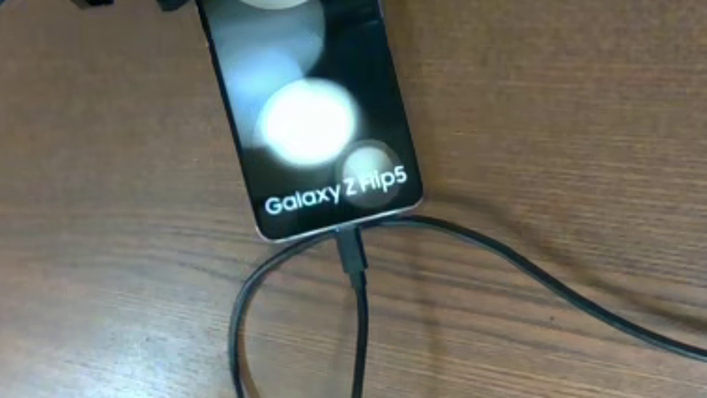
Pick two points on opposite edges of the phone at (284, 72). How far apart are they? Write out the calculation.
Physical span ≈ 7.4 cm
Edges: (221, 89), (387, 46)
Apparent span = sqrt((387 - 221)^2 + (89 - 46)^2) = 171 px
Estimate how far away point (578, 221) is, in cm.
23.5
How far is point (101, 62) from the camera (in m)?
0.319
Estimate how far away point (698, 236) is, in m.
0.219
